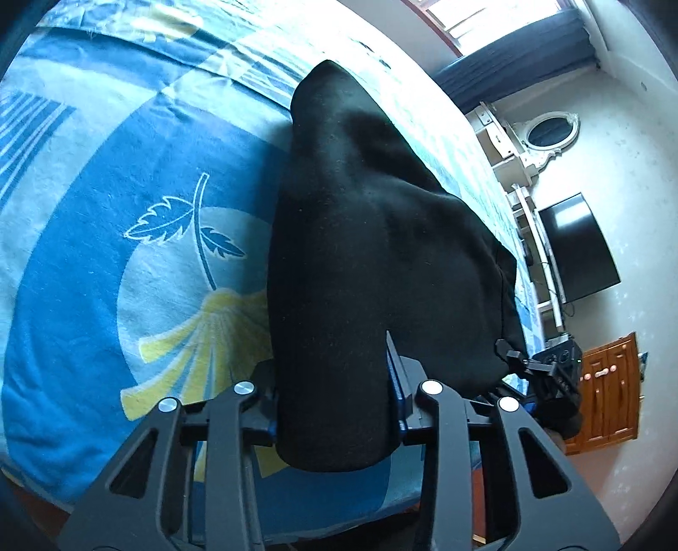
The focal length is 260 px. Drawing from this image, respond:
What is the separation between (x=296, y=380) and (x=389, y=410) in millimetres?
33

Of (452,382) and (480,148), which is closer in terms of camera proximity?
(452,382)

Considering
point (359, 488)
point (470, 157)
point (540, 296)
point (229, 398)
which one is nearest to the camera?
point (229, 398)

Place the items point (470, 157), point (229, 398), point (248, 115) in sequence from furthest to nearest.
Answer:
1. point (470, 157)
2. point (248, 115)
3. point (229, 398)

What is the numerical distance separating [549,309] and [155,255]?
6.820ft

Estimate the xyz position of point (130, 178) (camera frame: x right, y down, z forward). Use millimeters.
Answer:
(-98, -45, 87)

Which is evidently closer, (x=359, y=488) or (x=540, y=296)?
(x=359, y=488)

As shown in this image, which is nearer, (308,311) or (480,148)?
(308,311)

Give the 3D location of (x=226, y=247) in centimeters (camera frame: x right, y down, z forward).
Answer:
(-5.3, -1.3, 11.4)

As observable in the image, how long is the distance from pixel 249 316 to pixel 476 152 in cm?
116.4

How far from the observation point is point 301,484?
9.6 centimetres

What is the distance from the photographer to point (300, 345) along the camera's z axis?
83 millimetres

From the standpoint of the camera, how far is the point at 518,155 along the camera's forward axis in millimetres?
1797

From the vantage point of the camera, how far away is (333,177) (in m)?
0.107

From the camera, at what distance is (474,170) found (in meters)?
0.671

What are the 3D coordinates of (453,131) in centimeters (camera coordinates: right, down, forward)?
(37.3, -46.7, 69.8)

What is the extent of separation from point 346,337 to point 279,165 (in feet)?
0.393

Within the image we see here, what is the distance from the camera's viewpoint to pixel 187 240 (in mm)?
102

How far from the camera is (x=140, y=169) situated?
0.299 ft

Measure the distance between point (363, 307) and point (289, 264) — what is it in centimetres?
3.1

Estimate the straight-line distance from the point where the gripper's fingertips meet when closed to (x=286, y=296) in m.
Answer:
0.052

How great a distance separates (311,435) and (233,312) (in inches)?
2.45

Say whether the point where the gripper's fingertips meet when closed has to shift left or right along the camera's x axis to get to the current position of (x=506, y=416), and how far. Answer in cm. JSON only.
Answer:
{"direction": "right", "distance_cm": 5.2}

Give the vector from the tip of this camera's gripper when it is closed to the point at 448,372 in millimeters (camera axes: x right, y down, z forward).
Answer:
(81, 37, 39)

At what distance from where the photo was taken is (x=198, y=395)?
84mm

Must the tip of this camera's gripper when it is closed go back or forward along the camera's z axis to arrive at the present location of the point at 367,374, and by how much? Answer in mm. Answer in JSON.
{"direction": "back", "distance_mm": 48}

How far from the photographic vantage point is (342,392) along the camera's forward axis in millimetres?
77
